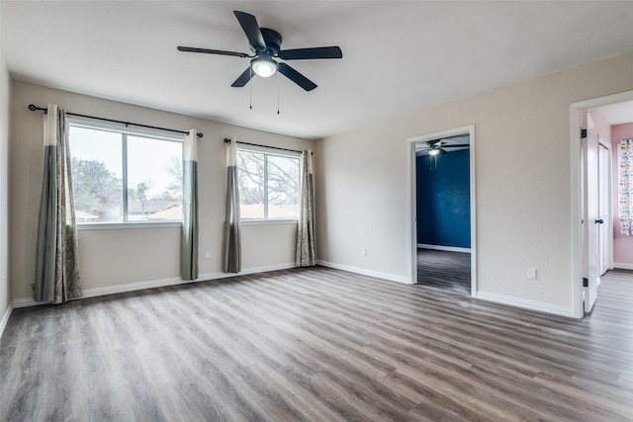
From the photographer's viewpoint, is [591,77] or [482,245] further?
[482,245]

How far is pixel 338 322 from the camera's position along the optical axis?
9.86ft

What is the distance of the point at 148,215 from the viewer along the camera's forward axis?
14.4ft

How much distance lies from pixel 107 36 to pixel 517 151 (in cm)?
422

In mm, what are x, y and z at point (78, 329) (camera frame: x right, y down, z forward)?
(-2237, 1116, 2848)

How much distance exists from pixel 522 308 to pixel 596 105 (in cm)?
220

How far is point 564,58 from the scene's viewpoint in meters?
2.89

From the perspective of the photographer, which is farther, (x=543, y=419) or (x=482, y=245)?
(x=482, y=245)

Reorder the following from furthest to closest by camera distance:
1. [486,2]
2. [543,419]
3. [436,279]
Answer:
[436,279] > [486,2] > [543,419]

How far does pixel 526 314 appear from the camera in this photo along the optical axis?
10.4ft

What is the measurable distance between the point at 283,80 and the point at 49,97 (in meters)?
2.85

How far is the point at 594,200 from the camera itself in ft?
11.7

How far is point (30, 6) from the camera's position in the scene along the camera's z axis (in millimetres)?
2191

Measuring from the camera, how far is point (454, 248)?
799 cm

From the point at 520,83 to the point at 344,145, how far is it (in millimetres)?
2874

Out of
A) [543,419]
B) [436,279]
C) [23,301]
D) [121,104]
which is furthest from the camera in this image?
[436,279]

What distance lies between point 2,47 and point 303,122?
11.3 ft

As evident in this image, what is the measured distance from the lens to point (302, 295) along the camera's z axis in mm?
3984

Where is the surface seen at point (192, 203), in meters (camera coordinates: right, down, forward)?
(-1.86, -0.12, 4.55)

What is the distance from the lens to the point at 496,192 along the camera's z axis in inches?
143

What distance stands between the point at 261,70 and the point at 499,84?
2728mm

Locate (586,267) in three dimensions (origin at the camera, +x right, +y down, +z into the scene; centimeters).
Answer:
(275, 58, 309)

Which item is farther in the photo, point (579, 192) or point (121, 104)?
point (121, 104)
